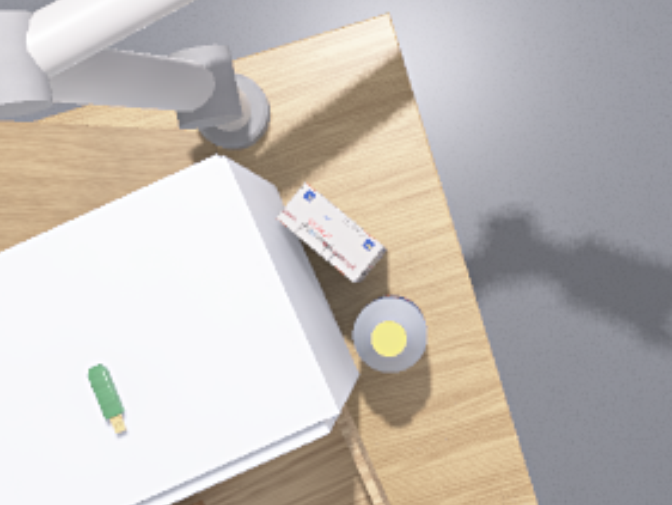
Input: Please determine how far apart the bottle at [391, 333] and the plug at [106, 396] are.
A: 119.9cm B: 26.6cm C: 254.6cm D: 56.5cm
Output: B: 26.6cm
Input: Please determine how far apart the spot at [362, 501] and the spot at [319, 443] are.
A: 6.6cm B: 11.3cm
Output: A: 6.6cm
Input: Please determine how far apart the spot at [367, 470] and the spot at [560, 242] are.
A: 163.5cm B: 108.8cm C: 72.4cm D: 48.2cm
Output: B: 108.8cm
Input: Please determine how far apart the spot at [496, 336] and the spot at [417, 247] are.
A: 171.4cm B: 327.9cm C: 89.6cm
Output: C: 89.6cm
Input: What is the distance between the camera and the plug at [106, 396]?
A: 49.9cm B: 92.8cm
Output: B: 92.8cm
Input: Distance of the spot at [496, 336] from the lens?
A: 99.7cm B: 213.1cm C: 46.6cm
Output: B: 213.1cm
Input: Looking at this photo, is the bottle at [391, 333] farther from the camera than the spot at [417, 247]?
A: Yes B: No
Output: B: No
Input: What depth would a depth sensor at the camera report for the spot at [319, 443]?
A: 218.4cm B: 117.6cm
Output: B: 117.6cm
